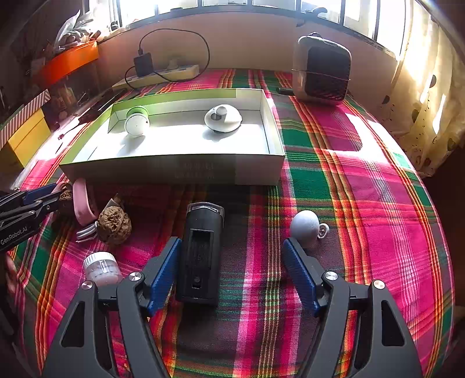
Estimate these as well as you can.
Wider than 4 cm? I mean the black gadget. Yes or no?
No.
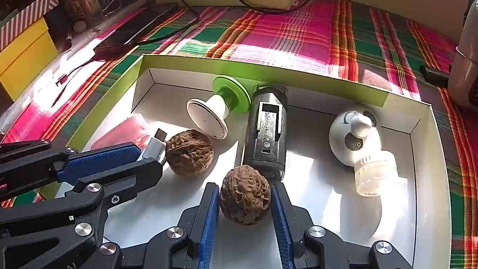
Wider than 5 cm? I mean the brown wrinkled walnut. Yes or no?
No.
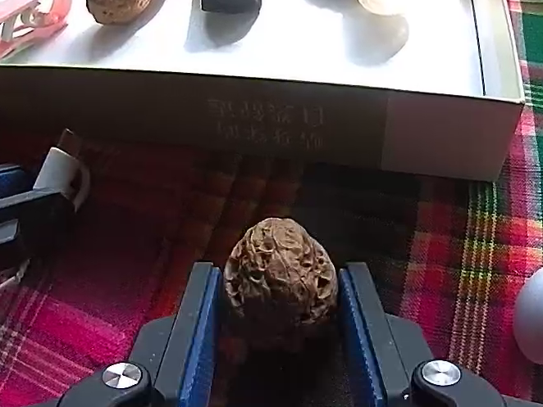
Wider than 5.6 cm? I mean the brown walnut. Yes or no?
No.
